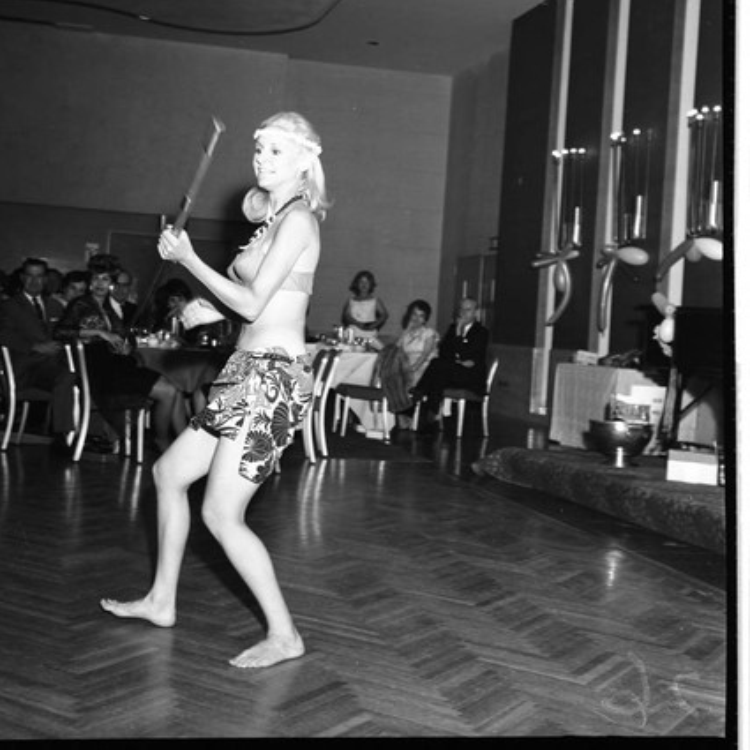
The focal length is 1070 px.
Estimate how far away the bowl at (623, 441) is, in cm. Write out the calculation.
Opposite edges: (587, 434), (652, 434)
Physical size ~ 38.6 cm
Apparent size = 652 - 587 = 65 px
Depth = focal length * physical size / apparent size = 1070 * 38.6 / 65 = 635.4 cm
